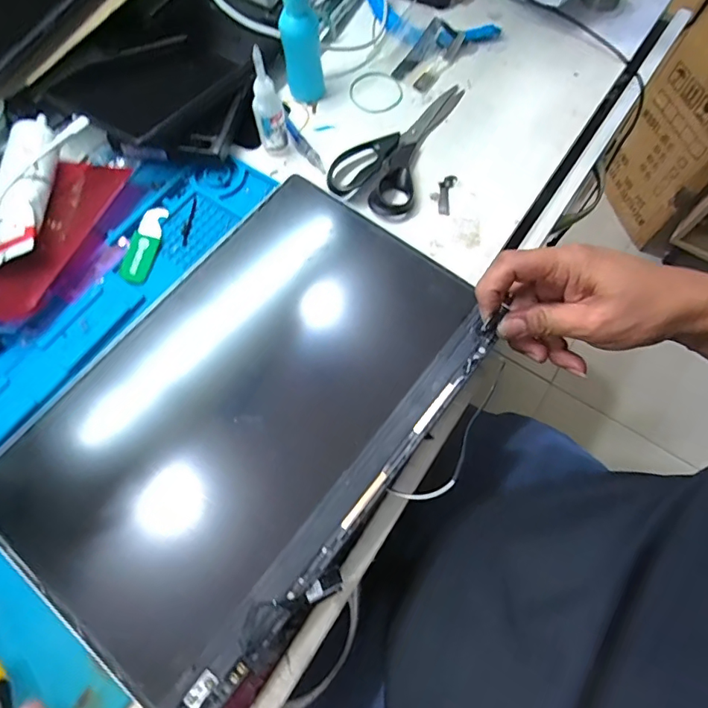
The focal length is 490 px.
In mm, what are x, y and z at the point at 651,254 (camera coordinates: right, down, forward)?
(790, -264, 1292)

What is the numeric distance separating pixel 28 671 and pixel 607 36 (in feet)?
2.372

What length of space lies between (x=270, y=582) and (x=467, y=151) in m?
0.402

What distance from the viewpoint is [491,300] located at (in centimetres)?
34.4

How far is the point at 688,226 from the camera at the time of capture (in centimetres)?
109.5

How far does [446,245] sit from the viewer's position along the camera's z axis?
417mm

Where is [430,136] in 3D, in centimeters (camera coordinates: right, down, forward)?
(7.4, -20.9, 46.9)

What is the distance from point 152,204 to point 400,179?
0.717 ft

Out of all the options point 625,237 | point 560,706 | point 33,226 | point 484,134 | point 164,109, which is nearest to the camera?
point 560,706

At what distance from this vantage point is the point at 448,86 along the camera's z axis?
1.595 ft

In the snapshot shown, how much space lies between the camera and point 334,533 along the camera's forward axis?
32.3 centimetres

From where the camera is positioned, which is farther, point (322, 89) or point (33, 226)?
point (322, 89)

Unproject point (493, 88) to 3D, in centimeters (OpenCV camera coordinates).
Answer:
(14.0, -26.7, 48.9)

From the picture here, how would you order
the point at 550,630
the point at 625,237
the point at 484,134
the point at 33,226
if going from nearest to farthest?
the point at 550,630
the point at 33,226
the point at 484,134
the point at 625,237

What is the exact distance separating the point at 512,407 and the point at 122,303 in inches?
38.10

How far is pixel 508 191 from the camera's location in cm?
43.3

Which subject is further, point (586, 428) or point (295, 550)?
point (586, 428)

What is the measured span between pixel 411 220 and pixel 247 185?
15.0 centimetres

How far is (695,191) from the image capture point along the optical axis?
1064mm

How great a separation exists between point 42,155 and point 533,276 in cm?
40.5

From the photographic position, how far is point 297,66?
1.494ft

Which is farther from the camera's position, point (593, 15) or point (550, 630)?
point (593, 15)

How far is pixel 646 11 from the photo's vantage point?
531mm
